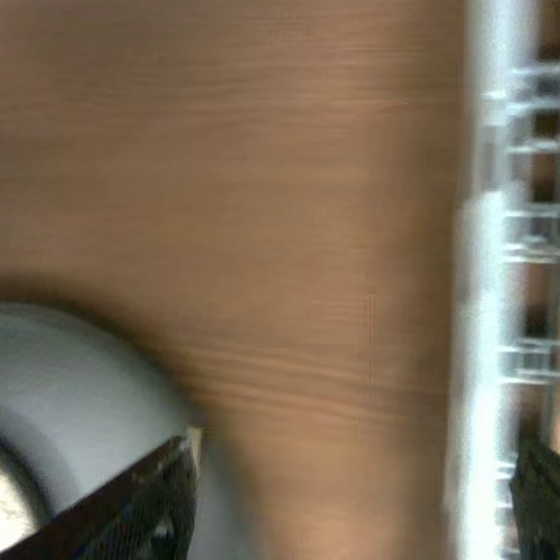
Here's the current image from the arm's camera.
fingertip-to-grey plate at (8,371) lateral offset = left 0.24 metres
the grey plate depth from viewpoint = 0.35 metres
